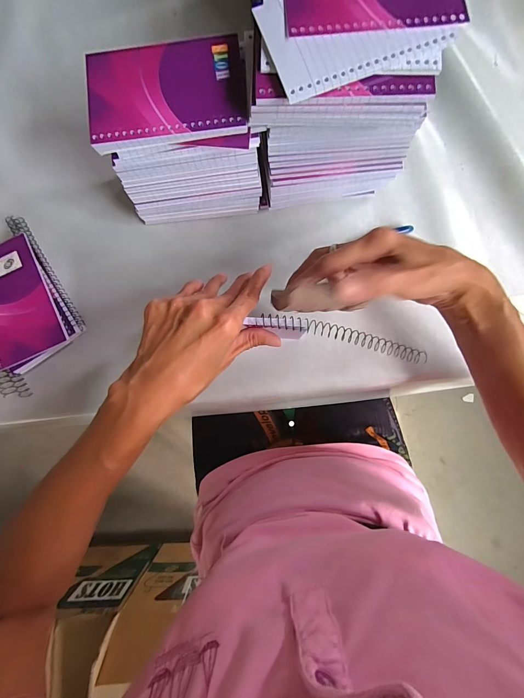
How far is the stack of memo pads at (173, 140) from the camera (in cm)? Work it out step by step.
Edge pixels: (160, 43), (186, 221)
Actual size ≈ 18.4 cm
Size in the image = √((186 - 160)² + (221 - 43)²) = 180 px
Focal length ≈ 310 px
Distance from the camera = focal length × actual size / size in the image = 310 × 18.4 / 180 = 31.7 cm
